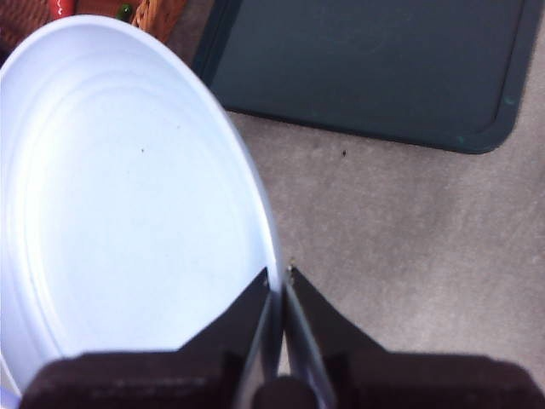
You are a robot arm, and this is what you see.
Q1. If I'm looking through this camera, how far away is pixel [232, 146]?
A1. Roughly 11.8 centimetres from the viewpoint.

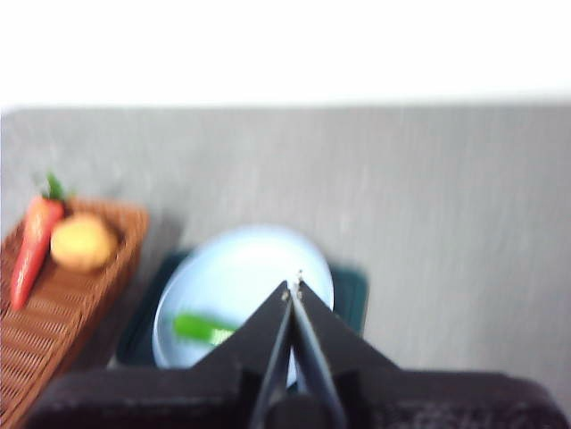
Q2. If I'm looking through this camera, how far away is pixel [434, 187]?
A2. Roughly 53.2 centimetres from the viewpoint.

